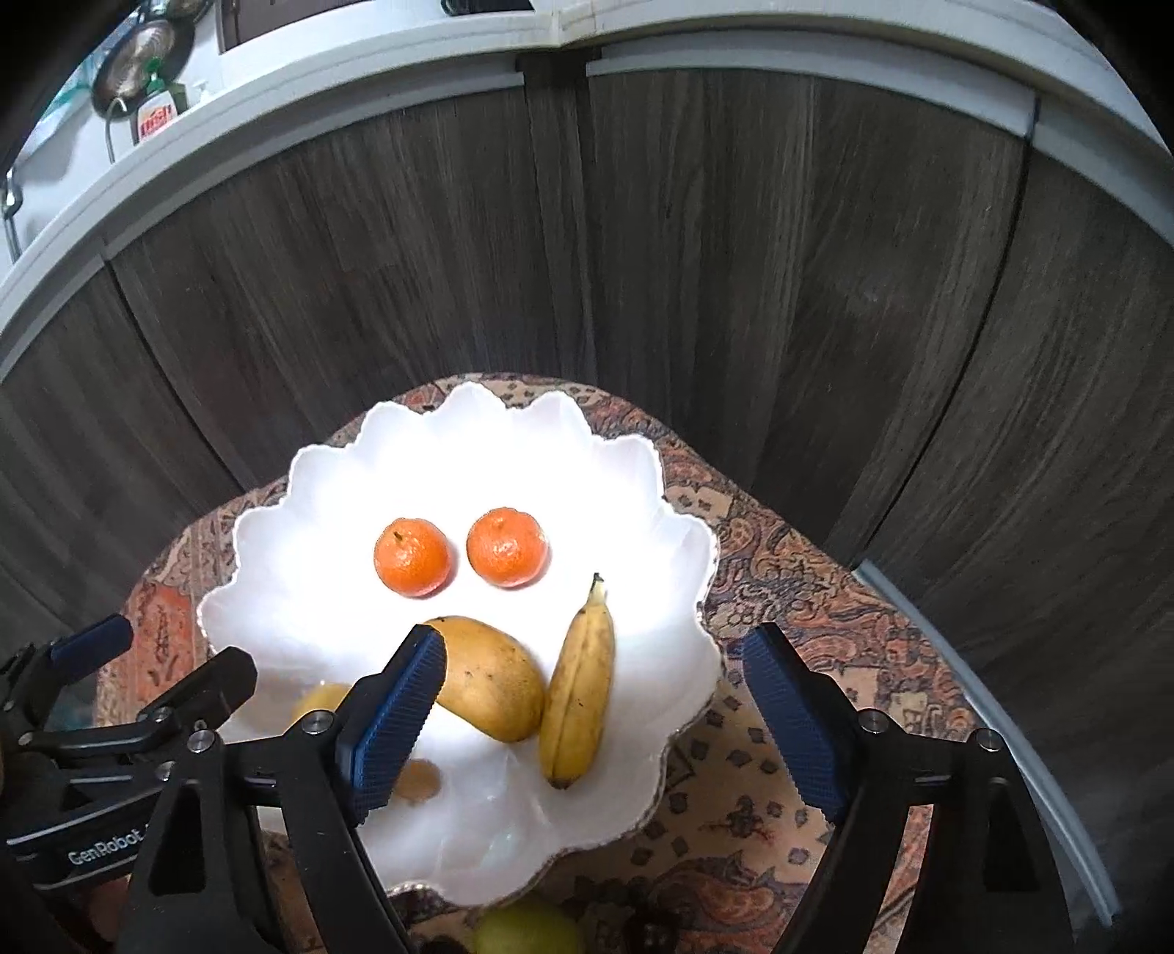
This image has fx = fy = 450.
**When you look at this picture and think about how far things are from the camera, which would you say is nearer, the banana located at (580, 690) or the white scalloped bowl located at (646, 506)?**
the banana

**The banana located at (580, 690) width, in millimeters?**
27 mm

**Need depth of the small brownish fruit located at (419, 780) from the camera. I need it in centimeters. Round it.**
18 cm

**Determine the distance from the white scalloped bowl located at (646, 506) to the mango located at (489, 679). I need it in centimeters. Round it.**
12 cm

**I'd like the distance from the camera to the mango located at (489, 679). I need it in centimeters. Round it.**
19 cm

